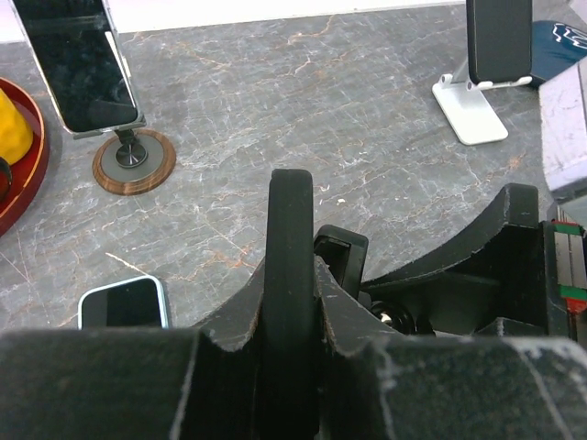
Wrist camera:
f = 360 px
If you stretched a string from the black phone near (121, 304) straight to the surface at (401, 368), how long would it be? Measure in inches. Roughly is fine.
14
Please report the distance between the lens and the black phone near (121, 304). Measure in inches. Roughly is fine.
13
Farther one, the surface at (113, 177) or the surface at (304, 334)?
surface at (113, 177)
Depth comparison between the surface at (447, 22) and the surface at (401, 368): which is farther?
surface at (447, 22)
